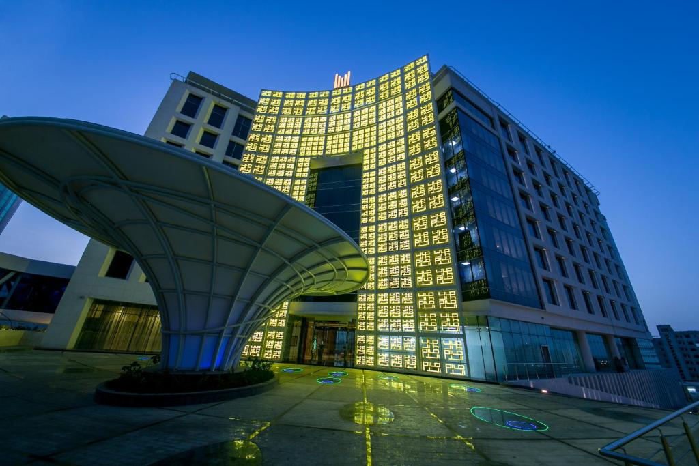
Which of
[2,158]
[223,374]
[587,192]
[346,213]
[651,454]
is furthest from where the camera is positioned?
[587,192]

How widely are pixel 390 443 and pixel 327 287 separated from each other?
13.8m

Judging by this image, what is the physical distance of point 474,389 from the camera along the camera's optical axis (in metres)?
17.4

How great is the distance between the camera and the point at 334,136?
38250mm

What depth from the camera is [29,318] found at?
3581cm

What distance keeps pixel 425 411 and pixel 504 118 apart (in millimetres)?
42208

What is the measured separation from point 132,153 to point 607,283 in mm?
61093

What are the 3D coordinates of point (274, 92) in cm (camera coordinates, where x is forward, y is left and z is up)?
(4278, 1217, 2290)

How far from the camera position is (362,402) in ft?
38.1

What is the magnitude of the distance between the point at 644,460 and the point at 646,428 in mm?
1107

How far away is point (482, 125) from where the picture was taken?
33844 mm

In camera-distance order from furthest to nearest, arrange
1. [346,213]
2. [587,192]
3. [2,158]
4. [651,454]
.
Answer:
[587,192] → [346,213] → [2,158] → [651,454]

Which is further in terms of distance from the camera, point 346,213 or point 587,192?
point 587,192

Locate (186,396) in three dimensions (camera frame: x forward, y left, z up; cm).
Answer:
(1006, 624, -625)

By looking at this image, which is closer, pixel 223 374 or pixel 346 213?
pixel 223 374

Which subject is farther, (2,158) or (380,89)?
(380,89)

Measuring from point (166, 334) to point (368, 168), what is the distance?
90.9ft

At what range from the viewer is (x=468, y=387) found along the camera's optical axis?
1812 cm

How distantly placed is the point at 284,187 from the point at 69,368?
996 inches

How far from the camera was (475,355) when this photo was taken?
72.8ft

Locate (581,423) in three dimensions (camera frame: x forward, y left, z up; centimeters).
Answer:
(1023, -905, -741)

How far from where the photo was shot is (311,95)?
4266 centimetres

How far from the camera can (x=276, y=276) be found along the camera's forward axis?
1419 cm
